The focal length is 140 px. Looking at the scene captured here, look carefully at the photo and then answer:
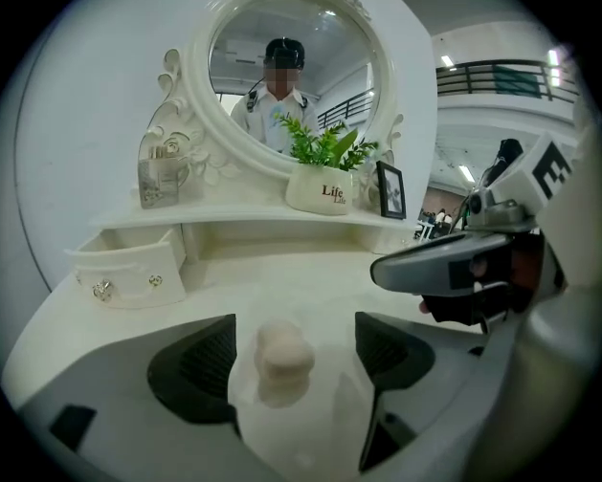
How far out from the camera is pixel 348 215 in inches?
10.78

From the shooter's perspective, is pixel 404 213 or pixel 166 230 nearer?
pixel 166 230

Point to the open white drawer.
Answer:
(126,268)

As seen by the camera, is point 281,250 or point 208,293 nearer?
point 208,293

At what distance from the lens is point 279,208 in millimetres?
247

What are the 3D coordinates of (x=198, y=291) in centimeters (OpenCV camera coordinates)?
(-13.4, 6.6, 15.9)

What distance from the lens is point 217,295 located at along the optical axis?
0.161 meters

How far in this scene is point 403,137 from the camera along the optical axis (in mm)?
369

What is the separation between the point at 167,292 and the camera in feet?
0.407

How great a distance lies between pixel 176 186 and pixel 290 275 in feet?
0.797

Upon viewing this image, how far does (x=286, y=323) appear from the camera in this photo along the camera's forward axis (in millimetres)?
141

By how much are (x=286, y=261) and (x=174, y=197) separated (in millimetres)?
225

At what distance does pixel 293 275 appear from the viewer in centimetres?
22.8

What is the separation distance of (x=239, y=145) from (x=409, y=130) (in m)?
0.569

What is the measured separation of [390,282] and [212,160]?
13.27 inches

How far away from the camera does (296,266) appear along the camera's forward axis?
254 millimetres

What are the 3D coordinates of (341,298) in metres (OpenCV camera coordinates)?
(0.057, 0.083, 0.194)

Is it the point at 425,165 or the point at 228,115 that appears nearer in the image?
the point at 228,115
